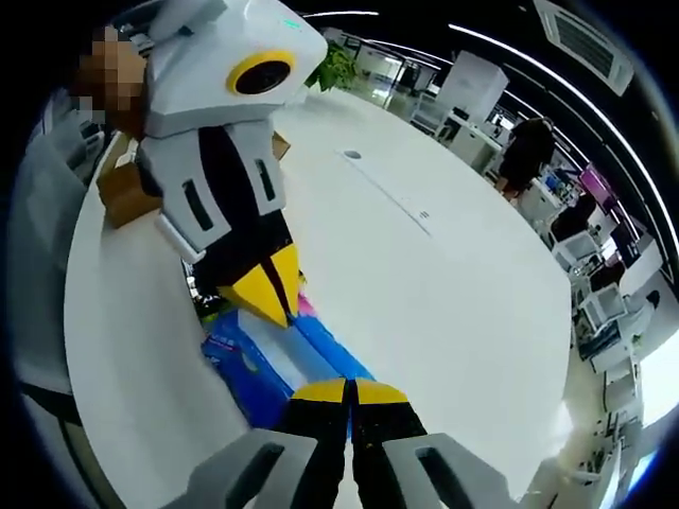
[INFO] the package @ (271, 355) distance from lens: 131 mm
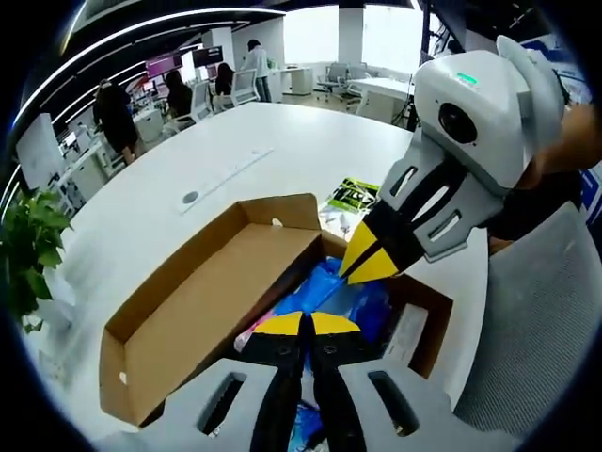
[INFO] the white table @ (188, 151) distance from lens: 564 mm
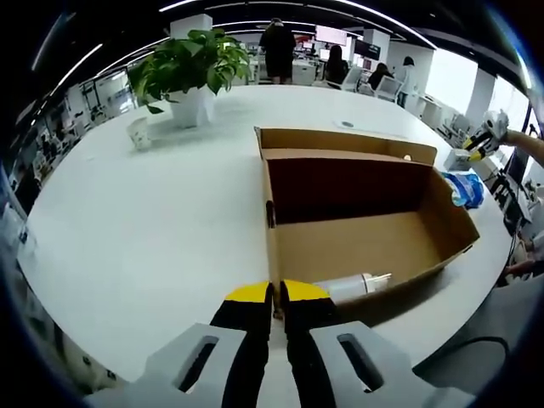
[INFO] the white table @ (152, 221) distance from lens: 241 mm
